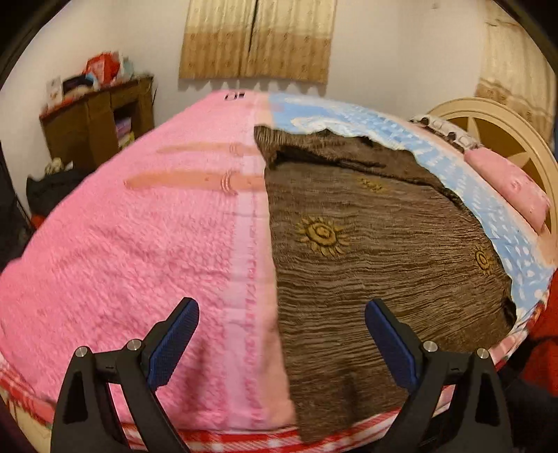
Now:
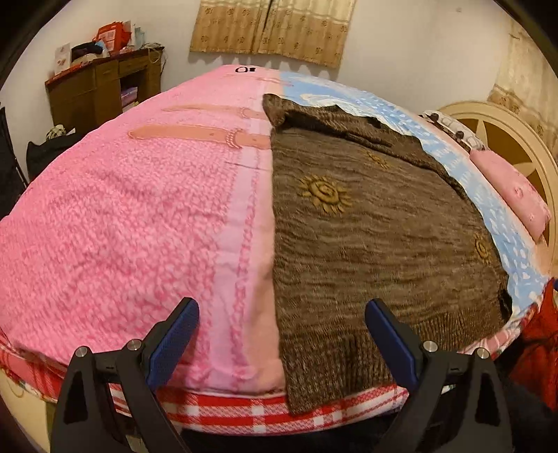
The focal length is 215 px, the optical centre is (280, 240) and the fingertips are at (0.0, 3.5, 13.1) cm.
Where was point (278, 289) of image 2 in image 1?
[284, 339]
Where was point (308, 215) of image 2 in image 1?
[307, 262]
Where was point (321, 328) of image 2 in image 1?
[325, 369]
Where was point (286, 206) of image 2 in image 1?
[285, 256]
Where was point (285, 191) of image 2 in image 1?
[283, 240]
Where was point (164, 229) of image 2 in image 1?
[172, 290]
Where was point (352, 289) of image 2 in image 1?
[353, 330]
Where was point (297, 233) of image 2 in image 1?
[298, 283]
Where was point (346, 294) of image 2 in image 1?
[347, 335]
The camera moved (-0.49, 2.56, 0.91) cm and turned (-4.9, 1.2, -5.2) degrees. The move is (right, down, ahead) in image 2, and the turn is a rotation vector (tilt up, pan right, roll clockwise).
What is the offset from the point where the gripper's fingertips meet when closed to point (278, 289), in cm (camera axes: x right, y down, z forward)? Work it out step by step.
Match in image 1: (284, 339)
Lens distortion: too large to triangulate
Depth: about 13.6 cm
Right of the camera = (x - centre x) * depth / focal length = (278 - 280) * 13.6 / 215 = -0.1 cm
Down from the camera = (y - centre y) * depth / focal length = (289 - 240) * 13.6 / 215 = 3.1 cm
From the fingertips = (right, down, depth) - fingertips = (-0.1, 3.1, 13.6) - (0.0, 3.5, 13.1) = (-0.1, -0.4, 0.5) cm
If I closed now, would that point be between the fingertips? maybe
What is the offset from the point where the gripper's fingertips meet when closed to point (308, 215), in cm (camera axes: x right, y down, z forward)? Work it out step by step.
Match in image 1: (307, 262)
Lens distortion: small
Without the rotation = (307, 262) rotated by (4.9, -1.2, 5.2) degrees = (301, 246)
Shift in y = 246 - 215 = 31 px
Pixels from centre = 246 - 240 = 6 px
Depth = (focal length * move down - pixels from centre * move ahead) / shift = (215 * 2.56 - 6 * 0.91) / 31 = (550.4 - 5.46) / 31 = 544.94 / 31 = 17.6 cm
Right of the camera = (x - centre x) * depth / focal length = (308 - 280) * 17.6 / 215 = 2.3 cm
Down from the camera = (y - centre y) * depth / focal length = (215 - 240) * 17.6 / 215 = -2.0 cm
From the fingertips = (right, down, depth) - fingertips = (2.3, -2.0, 17.6) - (0.0, 3.5, 13.1) = (2.3, -5.5, 4.5) cm
If I closed now, would that point be between the fingertips? no
